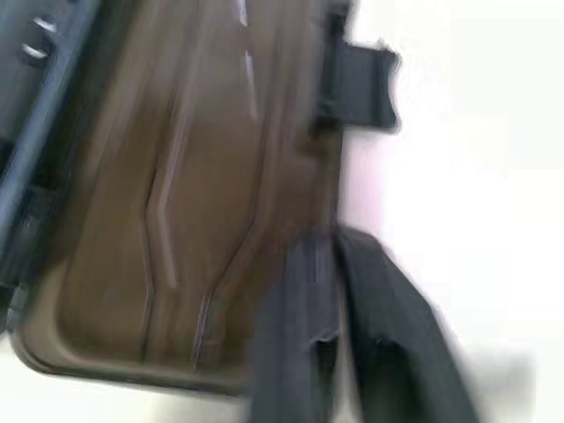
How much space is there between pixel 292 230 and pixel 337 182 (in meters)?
0.021

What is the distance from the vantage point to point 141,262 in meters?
0.094

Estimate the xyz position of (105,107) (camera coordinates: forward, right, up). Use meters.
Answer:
(0.107, -0.053, 0.032)

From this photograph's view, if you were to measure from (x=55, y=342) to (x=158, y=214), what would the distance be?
0.041 meters

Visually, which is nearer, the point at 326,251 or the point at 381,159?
the point at 326,251

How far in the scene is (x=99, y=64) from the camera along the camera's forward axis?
11.1cm

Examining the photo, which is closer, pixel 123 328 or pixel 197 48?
pixel 123 328

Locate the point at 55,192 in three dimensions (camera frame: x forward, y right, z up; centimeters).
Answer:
(9.8, -6.3, 0.5)

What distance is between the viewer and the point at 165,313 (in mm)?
90

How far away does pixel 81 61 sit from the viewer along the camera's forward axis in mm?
109

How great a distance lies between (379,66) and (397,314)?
0.088 meters

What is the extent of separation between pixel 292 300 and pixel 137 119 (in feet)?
0.253

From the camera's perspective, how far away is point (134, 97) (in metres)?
0.110

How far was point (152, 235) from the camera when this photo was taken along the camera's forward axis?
0.317 feet

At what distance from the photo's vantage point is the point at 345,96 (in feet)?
0.364

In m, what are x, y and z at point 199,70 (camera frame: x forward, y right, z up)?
(0.117, -0.026, 0.048)

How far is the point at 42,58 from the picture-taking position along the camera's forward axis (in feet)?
0.345

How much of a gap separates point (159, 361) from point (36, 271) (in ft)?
0.137

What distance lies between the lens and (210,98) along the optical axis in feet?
0.374

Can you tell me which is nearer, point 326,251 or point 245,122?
point 326,251
